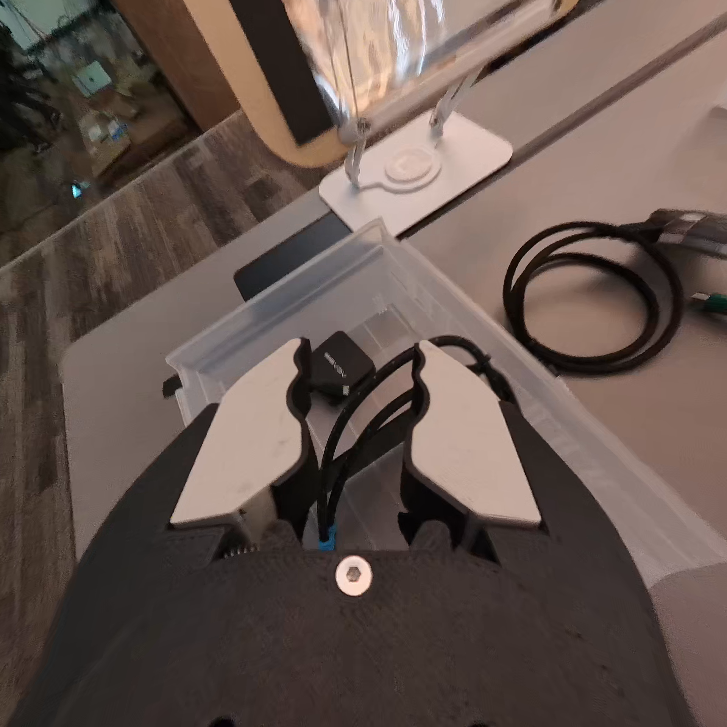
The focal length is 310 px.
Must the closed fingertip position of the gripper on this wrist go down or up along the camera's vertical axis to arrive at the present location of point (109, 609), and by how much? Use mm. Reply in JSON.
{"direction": "down", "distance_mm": 49}

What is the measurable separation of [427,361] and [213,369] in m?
0.23

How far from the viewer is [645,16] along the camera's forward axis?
1.402ft

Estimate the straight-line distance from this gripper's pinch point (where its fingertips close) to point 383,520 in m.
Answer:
0.18

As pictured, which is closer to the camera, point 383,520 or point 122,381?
point 383,520

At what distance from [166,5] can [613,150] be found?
8.148 ft

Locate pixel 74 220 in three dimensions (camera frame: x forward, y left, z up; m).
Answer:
(2.102, 1.992, 0.982)

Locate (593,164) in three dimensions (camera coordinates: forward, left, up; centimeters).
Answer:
(34.9, -26.4, 22.8)

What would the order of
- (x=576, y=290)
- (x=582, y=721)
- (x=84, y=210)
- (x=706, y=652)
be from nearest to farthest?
(x=582, y=721) < (x=706, y=652) < (x=576, y=290) < (x=84, y=210)

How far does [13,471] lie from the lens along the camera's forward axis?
1332mm

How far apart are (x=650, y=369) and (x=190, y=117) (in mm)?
2870

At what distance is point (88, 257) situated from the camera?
1.87 meters

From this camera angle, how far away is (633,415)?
0.24m

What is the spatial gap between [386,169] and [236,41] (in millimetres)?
238

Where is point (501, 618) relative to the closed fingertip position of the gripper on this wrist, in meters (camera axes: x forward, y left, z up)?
(-0.099, -0.021, -0.047)

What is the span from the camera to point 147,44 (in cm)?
168.7

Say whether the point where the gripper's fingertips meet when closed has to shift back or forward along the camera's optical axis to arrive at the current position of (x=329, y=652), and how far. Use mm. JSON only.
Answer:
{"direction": "back", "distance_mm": 102}

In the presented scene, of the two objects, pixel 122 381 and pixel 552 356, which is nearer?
pixel 552 356

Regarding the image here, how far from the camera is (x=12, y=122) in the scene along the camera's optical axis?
9.163 ft

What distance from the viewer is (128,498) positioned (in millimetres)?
66

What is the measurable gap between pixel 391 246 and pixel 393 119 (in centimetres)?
10.5

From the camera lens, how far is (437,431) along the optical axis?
0.268ft

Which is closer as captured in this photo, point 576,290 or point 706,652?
point 706,652

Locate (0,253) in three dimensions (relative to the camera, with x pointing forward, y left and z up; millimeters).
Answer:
(2190, 2606, 787)

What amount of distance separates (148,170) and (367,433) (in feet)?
9.18

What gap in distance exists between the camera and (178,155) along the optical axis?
209.7 centimetres

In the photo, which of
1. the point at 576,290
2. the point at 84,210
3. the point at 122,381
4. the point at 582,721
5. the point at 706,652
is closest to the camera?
the point at 582,721
